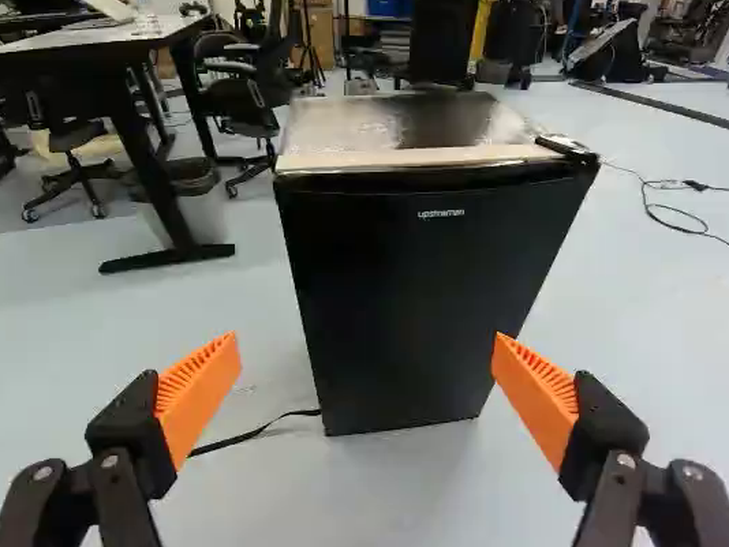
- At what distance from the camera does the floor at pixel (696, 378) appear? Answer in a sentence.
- The floor at pixel (696, 378) is at a depth of 109.1 cm.
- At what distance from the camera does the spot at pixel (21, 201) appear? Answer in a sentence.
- The spot at pixel (21, 201) is at a depth of 195.6 cm.
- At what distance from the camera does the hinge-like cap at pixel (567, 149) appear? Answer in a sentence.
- The hinge-like cap at pixel (567, 149) is at a depth of 48.0 cm.
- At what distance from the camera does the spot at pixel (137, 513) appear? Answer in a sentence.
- The spot at pixel (137, 513) is at a depth of 8.9 cm.
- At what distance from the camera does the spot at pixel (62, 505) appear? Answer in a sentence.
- The spot at pixel (62, 505) is at a depth of 9.8 cm.
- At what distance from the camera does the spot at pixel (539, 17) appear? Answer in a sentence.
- The spot at pixel (539, 17) is at a depth of 365.9 cm.
